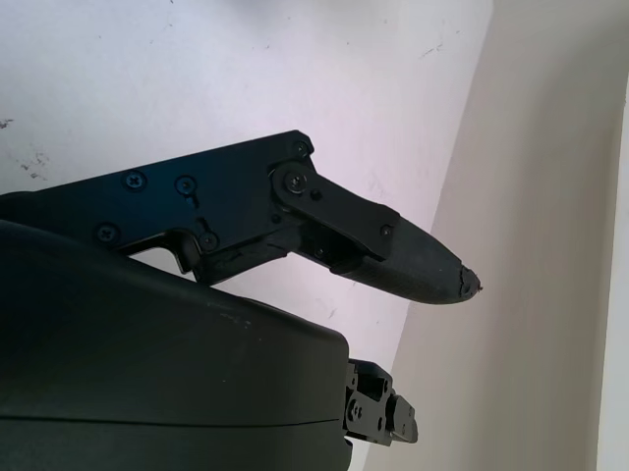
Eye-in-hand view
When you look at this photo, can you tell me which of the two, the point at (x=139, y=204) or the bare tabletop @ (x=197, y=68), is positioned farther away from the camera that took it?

bare tabletop @ (x=197, y=68)

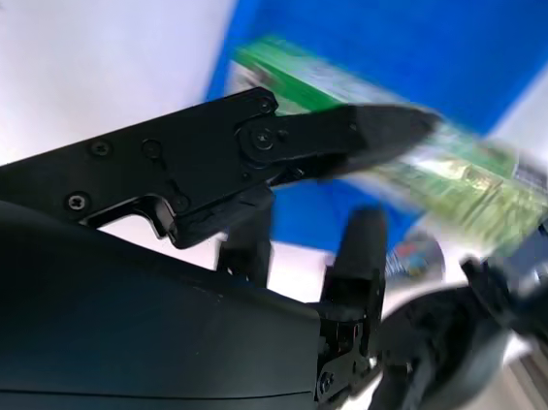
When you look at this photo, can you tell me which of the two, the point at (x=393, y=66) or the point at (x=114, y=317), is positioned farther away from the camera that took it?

point at (x=393, y=66)

